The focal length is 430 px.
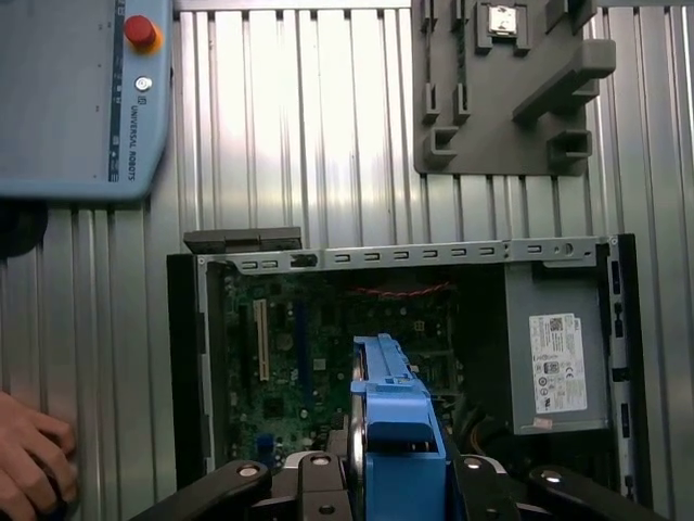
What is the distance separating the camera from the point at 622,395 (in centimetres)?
33.4

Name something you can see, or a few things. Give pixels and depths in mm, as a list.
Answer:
- open computer case (187, 359): 313 mm
- disk (393, 396): 129 mm

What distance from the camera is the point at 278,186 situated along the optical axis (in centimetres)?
49.4

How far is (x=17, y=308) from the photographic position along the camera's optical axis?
0.474 meters

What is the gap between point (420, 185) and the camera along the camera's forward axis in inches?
19.82

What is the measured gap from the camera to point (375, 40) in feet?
1.667

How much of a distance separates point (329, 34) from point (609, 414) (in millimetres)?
486

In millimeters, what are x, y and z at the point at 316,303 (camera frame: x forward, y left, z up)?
(474, 34, -41)

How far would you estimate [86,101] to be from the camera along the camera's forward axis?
45.6 cm

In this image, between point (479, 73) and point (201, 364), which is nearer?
point (201, 364)

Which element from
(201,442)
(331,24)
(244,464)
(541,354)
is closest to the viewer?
(244,464)

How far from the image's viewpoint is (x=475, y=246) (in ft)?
1.071

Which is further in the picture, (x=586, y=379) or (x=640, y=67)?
(x=640, y=67)

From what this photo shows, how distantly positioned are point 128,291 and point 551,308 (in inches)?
17.06

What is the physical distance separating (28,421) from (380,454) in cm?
48.4

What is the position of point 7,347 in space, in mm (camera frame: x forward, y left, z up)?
(472, 379, -91)

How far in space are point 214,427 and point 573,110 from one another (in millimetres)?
515

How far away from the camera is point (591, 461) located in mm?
346
